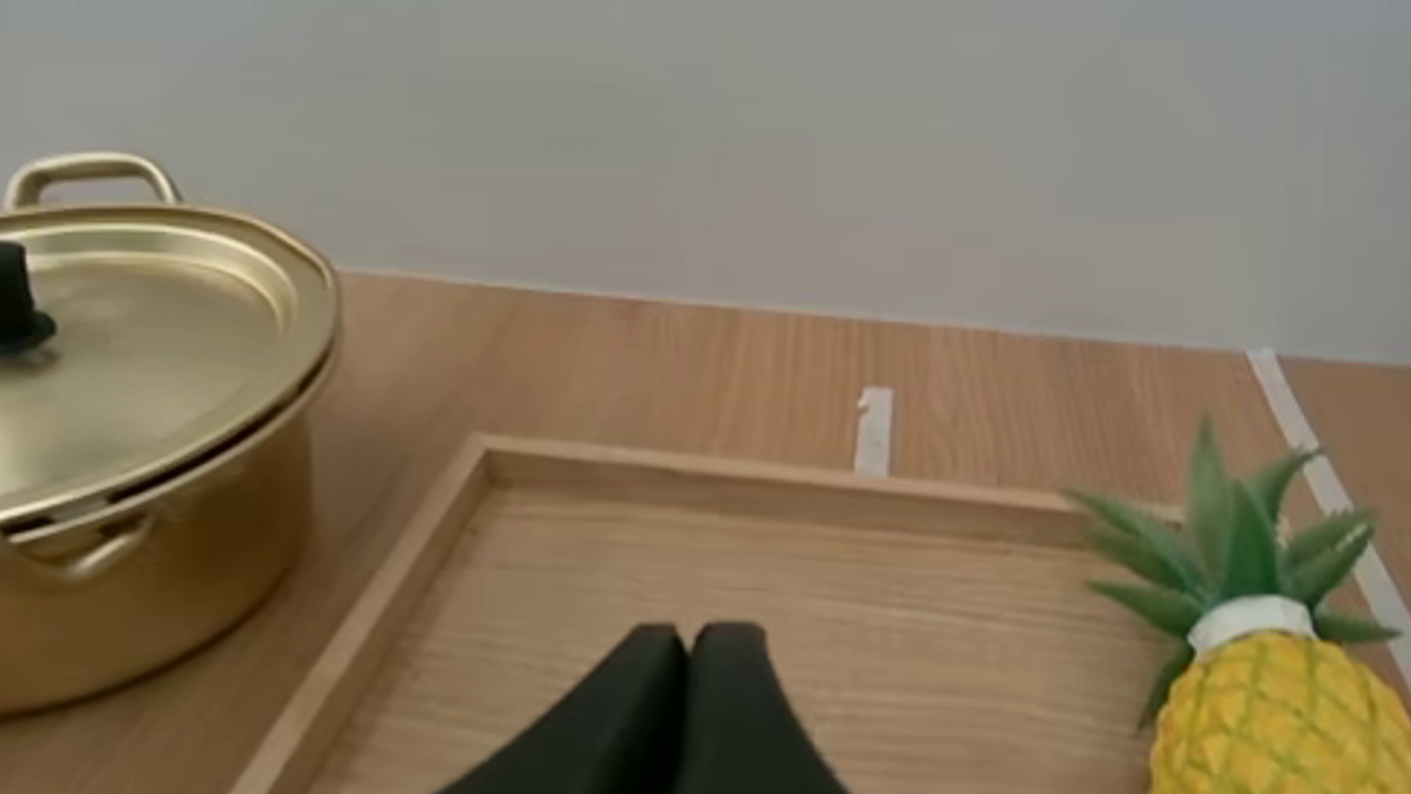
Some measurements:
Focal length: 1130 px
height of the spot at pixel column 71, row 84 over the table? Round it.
about 8 centimetres

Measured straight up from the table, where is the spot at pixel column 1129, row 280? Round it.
about 3 centimetres

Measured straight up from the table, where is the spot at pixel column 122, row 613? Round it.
about 3 centimetres

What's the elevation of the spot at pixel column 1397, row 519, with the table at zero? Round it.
about 0 centimetres

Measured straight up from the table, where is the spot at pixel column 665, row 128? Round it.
about 8 centimetres

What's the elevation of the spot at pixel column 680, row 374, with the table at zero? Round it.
about 0 centimetres

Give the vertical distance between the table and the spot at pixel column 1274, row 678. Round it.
about 6 centimetres

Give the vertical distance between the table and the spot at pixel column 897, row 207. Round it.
about 5 centimetres

